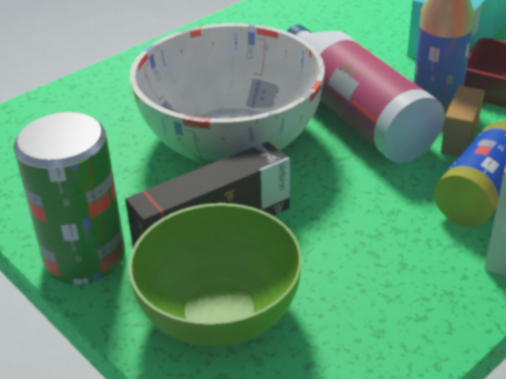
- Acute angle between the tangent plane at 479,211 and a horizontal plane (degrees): 90°
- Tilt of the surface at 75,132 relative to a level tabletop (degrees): 0°
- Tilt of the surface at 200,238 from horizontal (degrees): 62°
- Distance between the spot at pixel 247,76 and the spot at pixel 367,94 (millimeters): 144 millimetres
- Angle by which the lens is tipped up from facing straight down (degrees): 51°
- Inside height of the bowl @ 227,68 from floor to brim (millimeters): 74 millimetres
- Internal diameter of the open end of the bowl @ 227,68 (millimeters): 168 millimetres
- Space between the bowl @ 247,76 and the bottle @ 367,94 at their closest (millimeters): 10 millimetres
